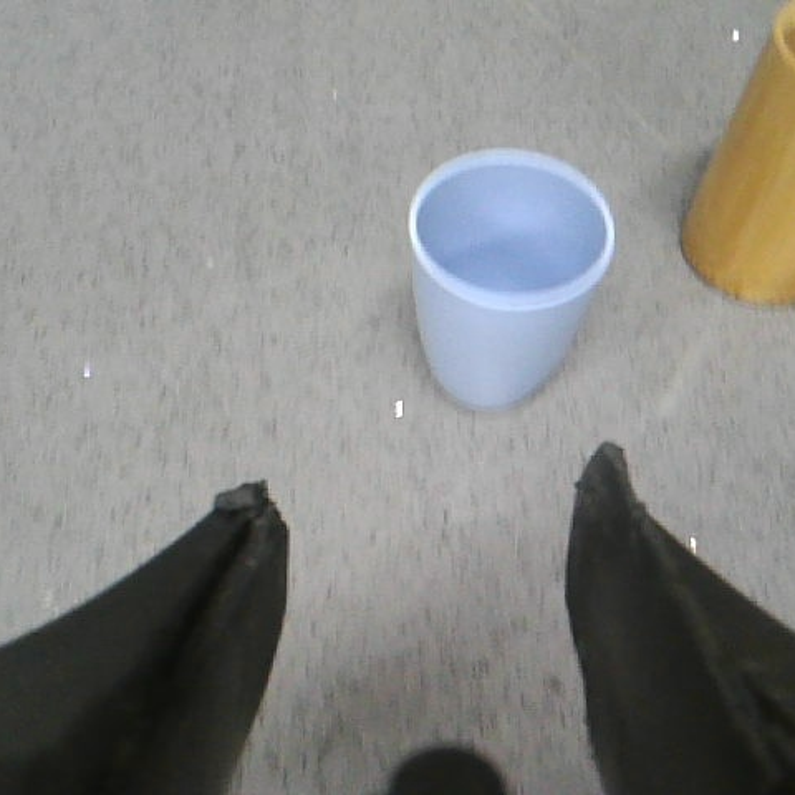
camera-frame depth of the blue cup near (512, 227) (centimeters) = 35.1
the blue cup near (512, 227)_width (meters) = 0.072
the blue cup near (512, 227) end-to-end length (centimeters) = 11.0
